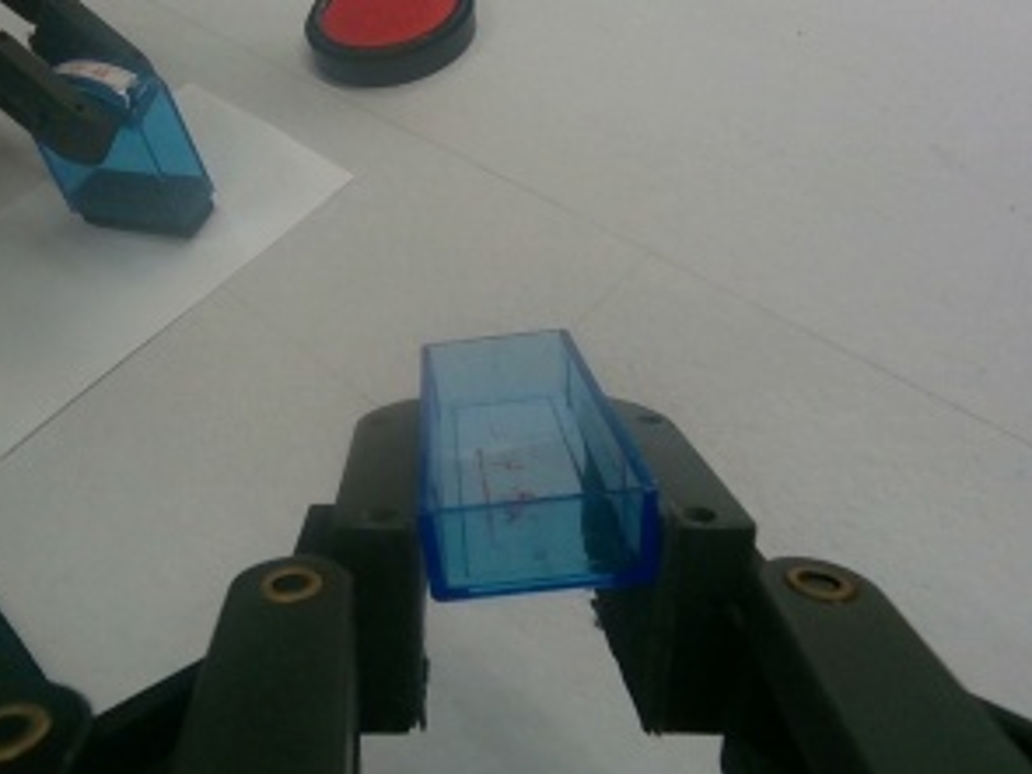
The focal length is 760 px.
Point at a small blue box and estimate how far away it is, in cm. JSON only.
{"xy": [145, 190], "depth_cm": 25.5}
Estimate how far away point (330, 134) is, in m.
0.283
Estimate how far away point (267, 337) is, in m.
0.234
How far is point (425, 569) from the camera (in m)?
0.080
